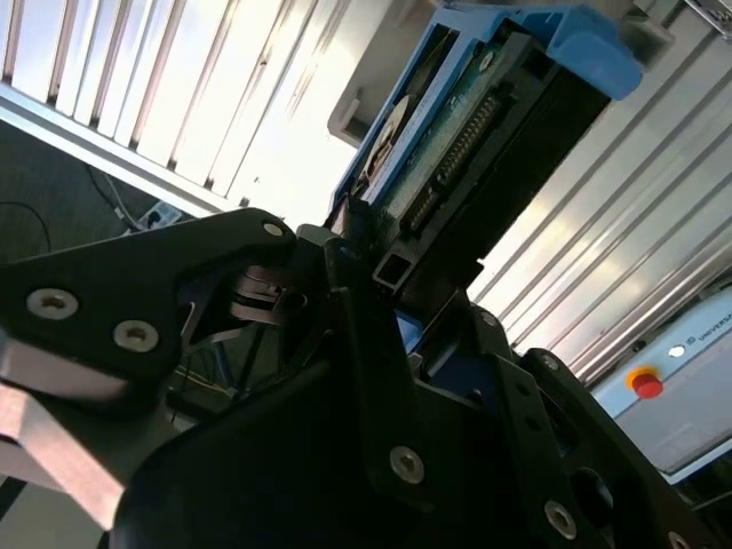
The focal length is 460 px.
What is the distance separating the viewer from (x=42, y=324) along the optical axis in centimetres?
6.4

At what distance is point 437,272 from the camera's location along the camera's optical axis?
0.126 metres

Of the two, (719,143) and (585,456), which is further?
(719,143)

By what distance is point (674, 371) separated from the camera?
517mm

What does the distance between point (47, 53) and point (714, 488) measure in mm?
2353

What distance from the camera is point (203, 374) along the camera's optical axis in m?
1.672

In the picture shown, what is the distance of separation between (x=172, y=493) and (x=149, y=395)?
0.017m

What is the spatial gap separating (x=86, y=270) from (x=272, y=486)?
48 mm

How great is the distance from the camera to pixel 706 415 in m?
0.565

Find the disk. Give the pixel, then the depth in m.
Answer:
(458, 149), 0.114 m

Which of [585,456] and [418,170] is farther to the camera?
[418,170]

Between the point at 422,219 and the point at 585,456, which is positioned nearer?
the point at 585,456

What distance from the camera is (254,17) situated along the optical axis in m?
0.383

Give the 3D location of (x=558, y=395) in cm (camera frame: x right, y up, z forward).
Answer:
(4.9, -3.2, 11.5)

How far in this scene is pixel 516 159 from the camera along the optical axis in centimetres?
10.9

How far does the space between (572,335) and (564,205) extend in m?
0.176

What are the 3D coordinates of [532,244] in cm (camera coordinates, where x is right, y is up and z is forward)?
(18.1, 2.9, 48.6)

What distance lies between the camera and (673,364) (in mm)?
512
